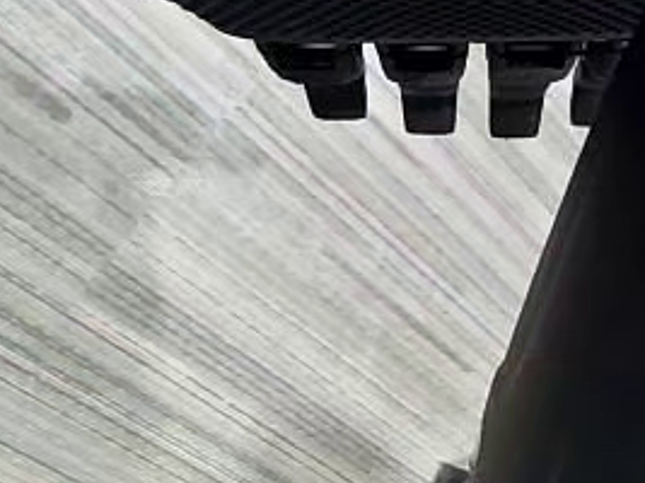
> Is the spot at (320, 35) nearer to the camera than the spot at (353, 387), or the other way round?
The spot at (320, 35)
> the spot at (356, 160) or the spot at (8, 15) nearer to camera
The spot at (8, 15)
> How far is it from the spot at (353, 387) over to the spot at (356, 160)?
20.8 cm
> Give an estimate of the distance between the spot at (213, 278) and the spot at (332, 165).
14.5 cm
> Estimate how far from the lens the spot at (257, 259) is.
64.3 cm
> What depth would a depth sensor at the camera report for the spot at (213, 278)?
62.7 cm
